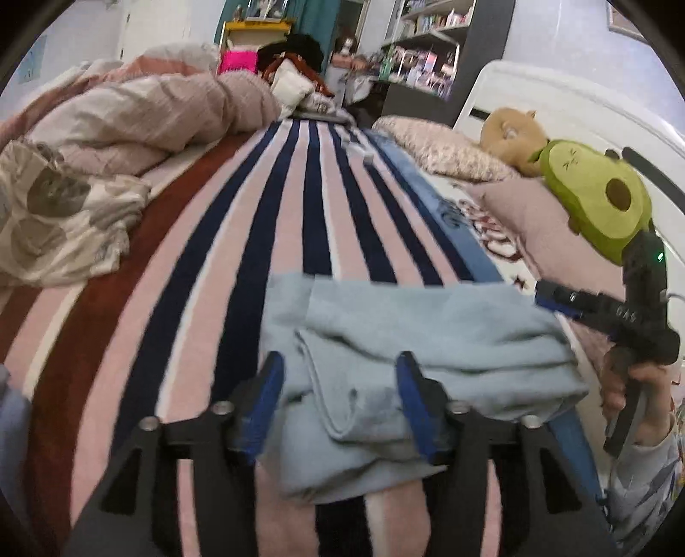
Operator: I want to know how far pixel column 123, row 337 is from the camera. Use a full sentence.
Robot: Seen from the camera, pixel column 123, row 337 lies at a depth of 16.0cm.
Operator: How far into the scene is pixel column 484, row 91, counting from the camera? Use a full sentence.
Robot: The distance from the camera to pixel column 484, row 91 is 86.1cm.
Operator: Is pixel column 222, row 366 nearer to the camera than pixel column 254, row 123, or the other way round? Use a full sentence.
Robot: For pixel column 254, row 123 versus pixel column 222, row 366, closer to the camera is pixel column 222, row 366.
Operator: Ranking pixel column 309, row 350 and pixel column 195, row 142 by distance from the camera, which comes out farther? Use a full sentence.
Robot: Of the two, pixel column 309, row 350 and pixel column 195, row 142, the farther is pixel column 195, row 142.
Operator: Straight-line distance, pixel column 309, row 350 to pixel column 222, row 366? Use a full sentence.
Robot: Measured point to point, pixel column 309, row 350 and pixel column 222, row 366 are 6.8cm apart.
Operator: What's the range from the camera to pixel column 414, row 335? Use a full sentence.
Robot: Measured from the camera, pixel column 414, row 335 is 19.6cm away.
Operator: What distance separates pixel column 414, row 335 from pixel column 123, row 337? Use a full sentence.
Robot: The straight-line distance between pixel column 414, row 335 and pixel column 123, row 337 is 24.0cm.
